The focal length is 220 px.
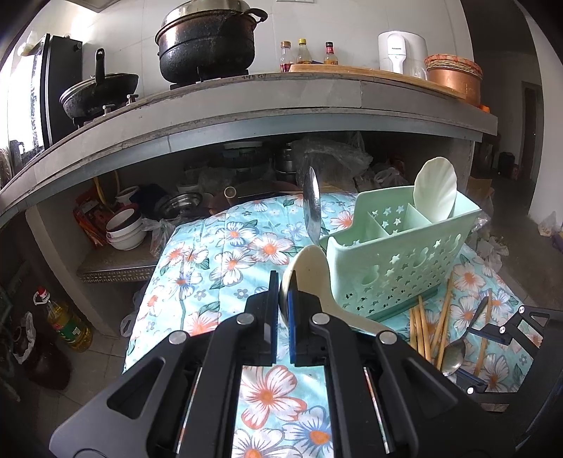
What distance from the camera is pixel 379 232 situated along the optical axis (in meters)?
0.191

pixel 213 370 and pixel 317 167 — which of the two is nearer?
pixel 213 370

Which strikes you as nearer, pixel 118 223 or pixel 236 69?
pixel 236 69

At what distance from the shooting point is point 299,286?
0.111 meters

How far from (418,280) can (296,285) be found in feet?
0.565

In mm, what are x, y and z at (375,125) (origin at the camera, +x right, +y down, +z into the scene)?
(203, -216, 407)

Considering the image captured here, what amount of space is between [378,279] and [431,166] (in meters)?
0.134

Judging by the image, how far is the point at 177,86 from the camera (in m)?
0.493

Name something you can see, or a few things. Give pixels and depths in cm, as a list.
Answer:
- green caddy (398, 254): 15.2 cm
- white shell-shaped scoop (436, 190): 19.9 cm
- cream plastic ladle (310, 268): 12.4 cm

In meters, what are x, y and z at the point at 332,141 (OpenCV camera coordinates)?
(0.131, -0.218, 0.529)

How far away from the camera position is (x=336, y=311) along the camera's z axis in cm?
13.5

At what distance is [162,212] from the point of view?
2.129ft

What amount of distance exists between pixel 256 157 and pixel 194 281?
23.27 inches

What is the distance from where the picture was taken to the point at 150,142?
349 mm

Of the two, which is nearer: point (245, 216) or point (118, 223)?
point (245, 216)

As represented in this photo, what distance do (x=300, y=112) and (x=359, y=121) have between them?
5.54 inches

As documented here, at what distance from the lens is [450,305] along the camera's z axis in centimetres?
21.0

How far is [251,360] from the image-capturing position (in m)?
0.067
